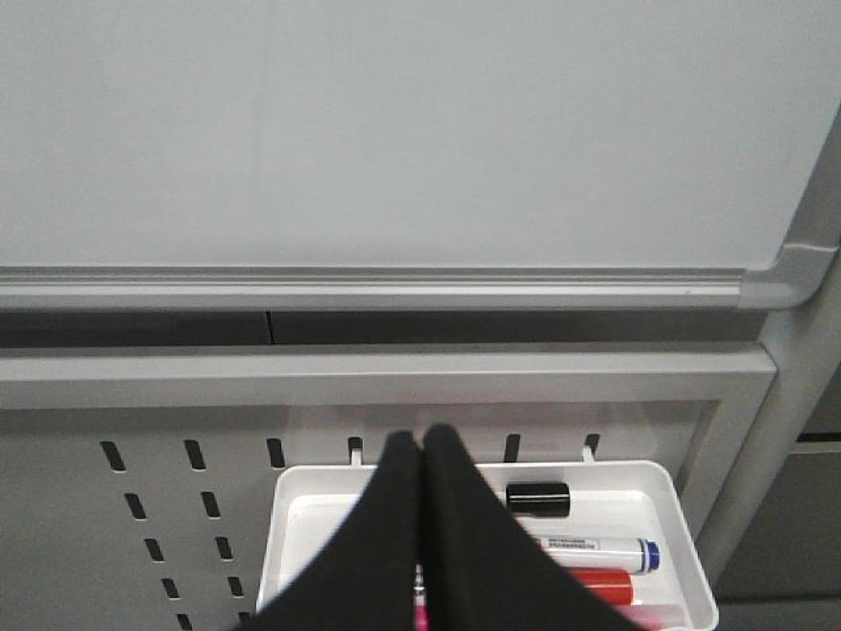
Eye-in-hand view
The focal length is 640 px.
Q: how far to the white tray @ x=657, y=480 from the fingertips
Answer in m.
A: 0.250
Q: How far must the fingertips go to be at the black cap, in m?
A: 0.229
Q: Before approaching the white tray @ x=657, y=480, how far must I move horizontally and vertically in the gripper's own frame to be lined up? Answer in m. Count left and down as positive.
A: (-0.120, 0.130)
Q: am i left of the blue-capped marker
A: Yes.
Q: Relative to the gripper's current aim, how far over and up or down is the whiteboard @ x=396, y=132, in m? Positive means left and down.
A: (0.009, -0.047)
